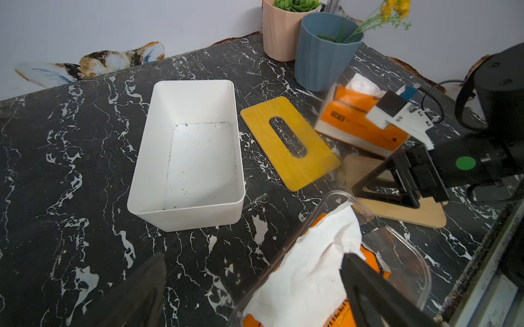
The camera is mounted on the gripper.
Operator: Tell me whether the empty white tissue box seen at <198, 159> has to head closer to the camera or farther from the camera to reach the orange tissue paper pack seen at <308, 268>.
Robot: closer
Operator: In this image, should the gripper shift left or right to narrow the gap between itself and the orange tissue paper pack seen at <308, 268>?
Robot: right
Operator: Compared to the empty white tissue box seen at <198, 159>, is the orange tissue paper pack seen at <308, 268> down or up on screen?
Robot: down
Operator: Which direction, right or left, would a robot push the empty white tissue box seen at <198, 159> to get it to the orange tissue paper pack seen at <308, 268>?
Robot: right
